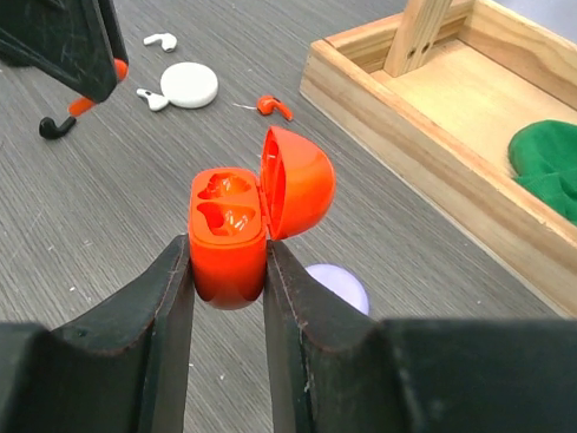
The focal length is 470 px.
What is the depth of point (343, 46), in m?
0.394
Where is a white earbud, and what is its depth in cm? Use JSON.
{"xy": [166, 39], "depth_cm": 44.9}
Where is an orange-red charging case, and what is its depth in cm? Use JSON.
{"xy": [237, 208], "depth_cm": 12.8}
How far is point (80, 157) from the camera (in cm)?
34.9
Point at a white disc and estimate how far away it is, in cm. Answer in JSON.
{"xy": [188, 81], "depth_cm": 39.7}
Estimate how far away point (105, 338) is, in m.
0.071
